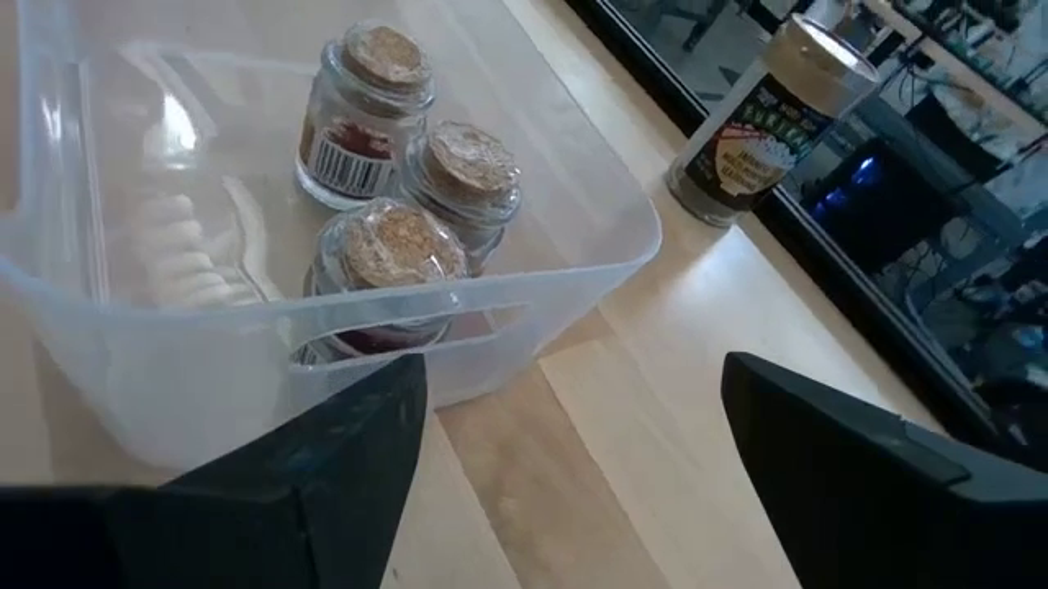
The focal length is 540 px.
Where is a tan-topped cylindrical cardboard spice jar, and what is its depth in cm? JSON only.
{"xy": [806, 82], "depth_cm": 27.0}
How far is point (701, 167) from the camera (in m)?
0.319
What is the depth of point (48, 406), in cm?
13.0
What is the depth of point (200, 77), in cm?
22.1
